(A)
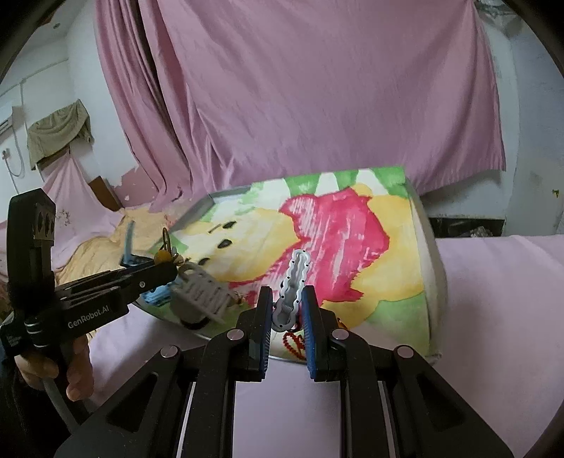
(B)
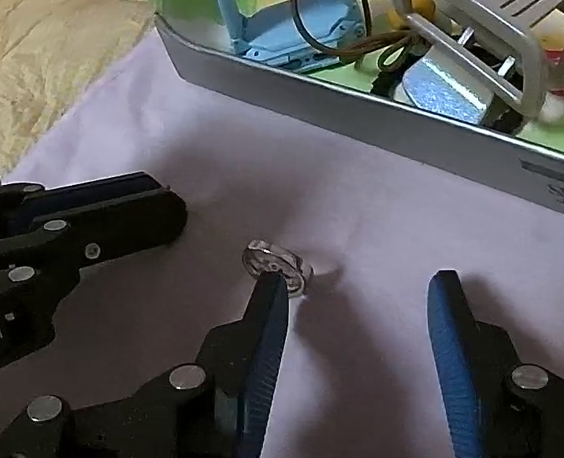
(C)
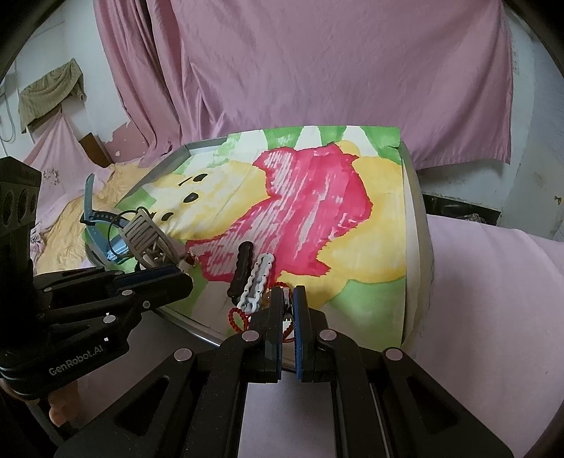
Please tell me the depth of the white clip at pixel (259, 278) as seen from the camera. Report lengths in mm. 149 mm
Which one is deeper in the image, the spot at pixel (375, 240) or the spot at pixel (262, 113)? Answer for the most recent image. The spot at pixel (262, 113)
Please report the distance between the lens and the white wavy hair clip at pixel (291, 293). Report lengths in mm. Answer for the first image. 130 mm
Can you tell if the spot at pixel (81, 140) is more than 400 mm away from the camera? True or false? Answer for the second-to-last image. False
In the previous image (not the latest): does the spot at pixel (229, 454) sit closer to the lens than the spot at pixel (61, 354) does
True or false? True
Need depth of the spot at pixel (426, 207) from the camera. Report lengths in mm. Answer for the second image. 140 mm
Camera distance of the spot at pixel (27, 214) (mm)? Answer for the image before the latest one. 147 mm
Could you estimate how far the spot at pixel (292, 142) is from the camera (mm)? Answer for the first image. 844 mm
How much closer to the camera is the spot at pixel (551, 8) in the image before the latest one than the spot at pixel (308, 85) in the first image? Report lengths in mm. 600 mm
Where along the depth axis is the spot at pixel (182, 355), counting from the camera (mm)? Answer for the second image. 142 mm
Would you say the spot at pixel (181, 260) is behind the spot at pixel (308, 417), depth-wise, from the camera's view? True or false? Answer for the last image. True
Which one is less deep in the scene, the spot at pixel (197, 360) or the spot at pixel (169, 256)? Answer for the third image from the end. The spot at pixel (197, 360)
